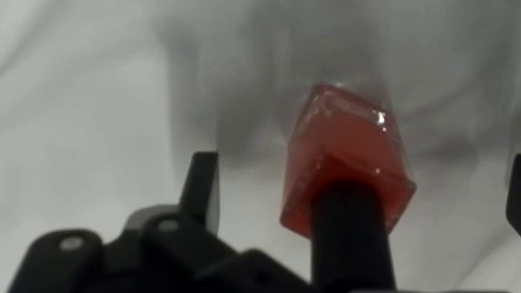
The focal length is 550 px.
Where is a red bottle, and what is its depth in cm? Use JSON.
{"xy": [344, 149], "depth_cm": 13.3}
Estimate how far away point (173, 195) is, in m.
0.190
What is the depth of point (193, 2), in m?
0.162
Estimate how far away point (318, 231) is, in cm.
12.1
